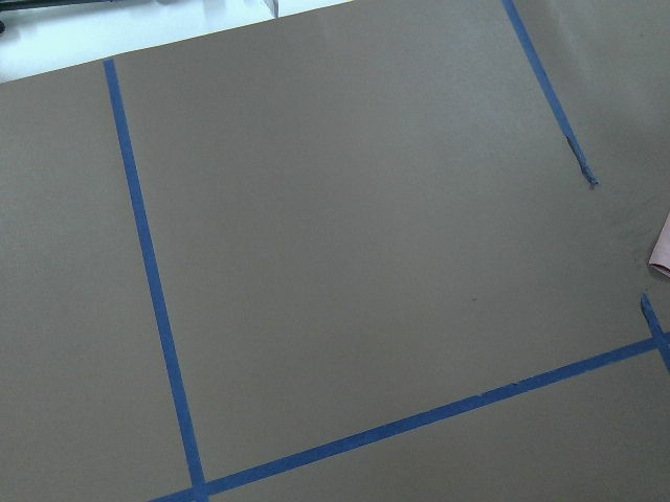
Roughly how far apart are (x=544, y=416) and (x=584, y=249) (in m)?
0.151

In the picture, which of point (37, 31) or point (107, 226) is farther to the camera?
point (37, 31)

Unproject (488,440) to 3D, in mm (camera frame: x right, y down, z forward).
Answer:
(123, 151, 392)

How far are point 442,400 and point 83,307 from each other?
30.8 centimetres

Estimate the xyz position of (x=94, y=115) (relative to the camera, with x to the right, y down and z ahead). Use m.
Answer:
(-0.224, -0.129, 0.452)

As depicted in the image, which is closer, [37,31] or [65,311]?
[65,311]

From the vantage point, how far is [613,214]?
1.456ft

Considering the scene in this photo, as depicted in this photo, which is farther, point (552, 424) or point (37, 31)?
point (37, 31)

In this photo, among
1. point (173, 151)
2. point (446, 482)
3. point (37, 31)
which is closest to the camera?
point (446, 482)

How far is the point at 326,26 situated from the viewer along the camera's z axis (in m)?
0.484

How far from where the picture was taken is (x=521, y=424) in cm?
39.6

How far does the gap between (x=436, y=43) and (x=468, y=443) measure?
37.4 centimetres

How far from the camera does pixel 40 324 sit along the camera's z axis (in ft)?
1.325

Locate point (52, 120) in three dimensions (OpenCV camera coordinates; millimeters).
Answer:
(-262, -124, 450)

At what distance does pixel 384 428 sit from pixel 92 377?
240mm

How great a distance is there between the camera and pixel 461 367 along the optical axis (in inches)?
15.99

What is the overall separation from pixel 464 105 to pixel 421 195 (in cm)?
10.3

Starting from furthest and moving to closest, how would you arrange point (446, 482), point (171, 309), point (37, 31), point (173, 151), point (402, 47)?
point (37, 31)
point (402, 47)
point (173, 151)
point (171, 309)
point (446, 482)

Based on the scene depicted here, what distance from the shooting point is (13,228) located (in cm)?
42.3

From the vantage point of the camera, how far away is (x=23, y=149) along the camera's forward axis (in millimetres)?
442

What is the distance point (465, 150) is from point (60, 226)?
370 mm

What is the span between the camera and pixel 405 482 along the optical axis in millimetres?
383

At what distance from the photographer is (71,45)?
57.6 cm
